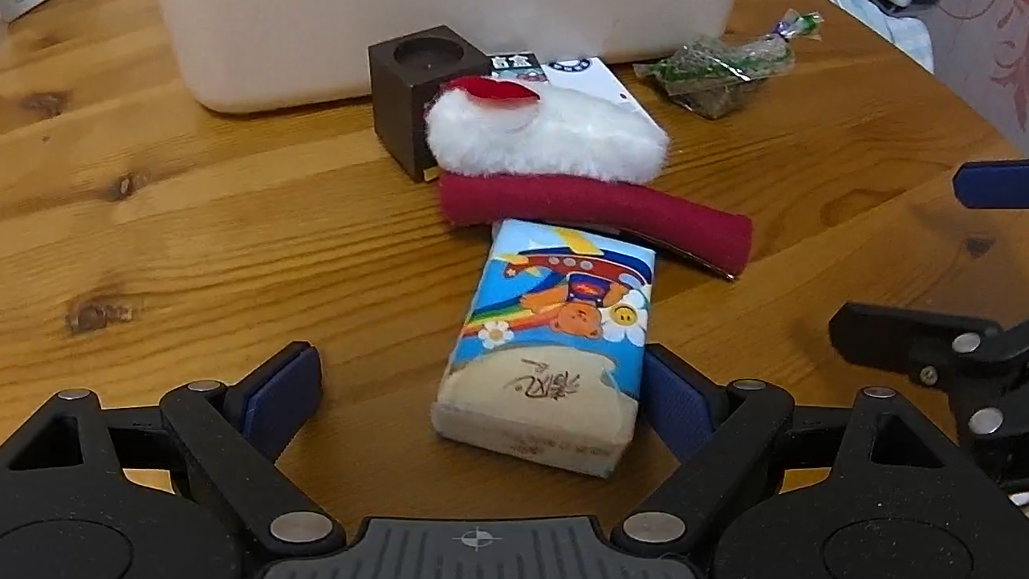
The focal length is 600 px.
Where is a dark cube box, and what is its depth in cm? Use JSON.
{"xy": [410, 69], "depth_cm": 19.0}
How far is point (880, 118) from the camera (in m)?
0.270
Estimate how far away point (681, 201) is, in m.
0.175
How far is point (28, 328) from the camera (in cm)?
15.9
